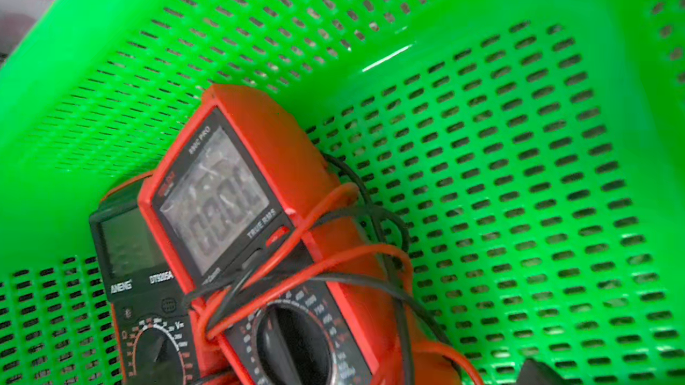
**Question:** left or right: which way must the basket seen at (564, 41) shift to be centred horizontally in the frame?
**Answer:** left

**Question:** Across the image, toward the basket seen at (564, 41), which way does the red multimeter seen at (242, 178) need to go? Left or right?
**Answer:** right

**Question:** The basket seen at (564, 41) stays where it is. Does the red multimeter seen at (242, 178) need to move up or down in the image to get there?
**Answer:** up

